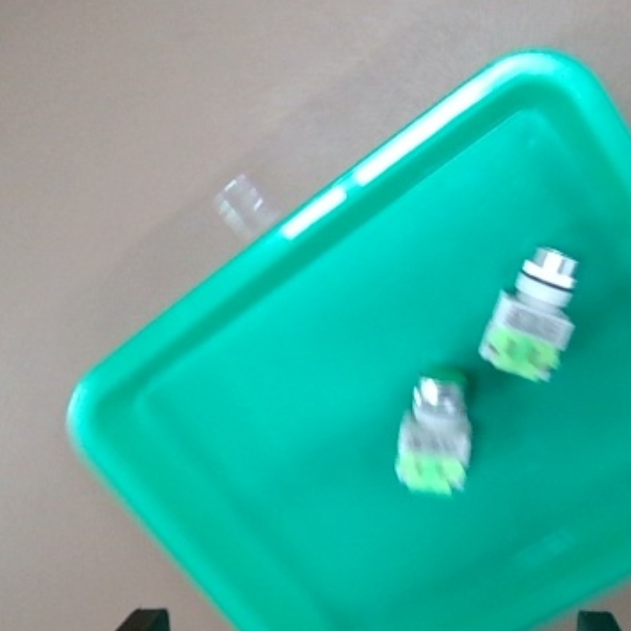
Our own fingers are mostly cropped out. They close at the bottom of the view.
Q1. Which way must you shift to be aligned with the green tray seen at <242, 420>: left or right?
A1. Left.

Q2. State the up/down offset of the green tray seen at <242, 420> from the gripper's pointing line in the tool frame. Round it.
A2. Up by 0.01 m.

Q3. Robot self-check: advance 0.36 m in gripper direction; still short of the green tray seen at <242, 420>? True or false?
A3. False.

